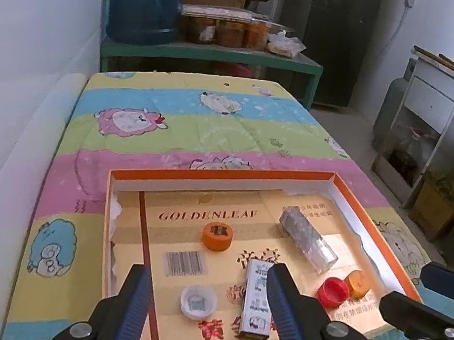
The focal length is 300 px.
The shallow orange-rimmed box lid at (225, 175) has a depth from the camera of 0.364 m.
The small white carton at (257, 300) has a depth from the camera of 0.249 m.
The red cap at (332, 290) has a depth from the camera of 0.275 m.
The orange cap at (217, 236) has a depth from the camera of 0.291 m.
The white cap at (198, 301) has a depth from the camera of 0.248 m.
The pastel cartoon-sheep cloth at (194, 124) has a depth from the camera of 0.509 m.
